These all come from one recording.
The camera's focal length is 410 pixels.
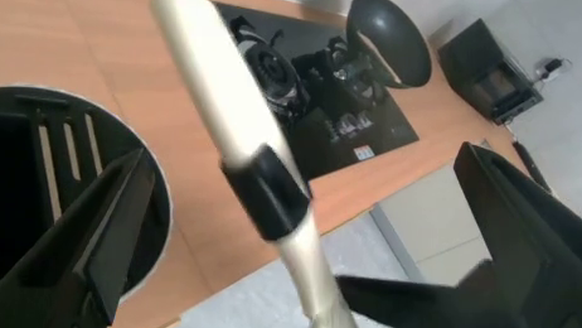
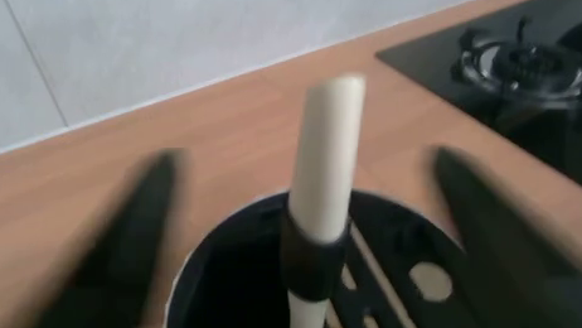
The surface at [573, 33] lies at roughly 72 centimeters from the camera.
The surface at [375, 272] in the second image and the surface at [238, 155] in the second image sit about 36 centimeters from each other.
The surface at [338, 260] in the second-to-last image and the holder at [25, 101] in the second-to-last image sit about 177 centimeters from each other.
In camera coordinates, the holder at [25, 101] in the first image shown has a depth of 23 centimeters.
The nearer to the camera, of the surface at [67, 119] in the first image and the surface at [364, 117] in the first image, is the surface at [67, 119] in the first image.
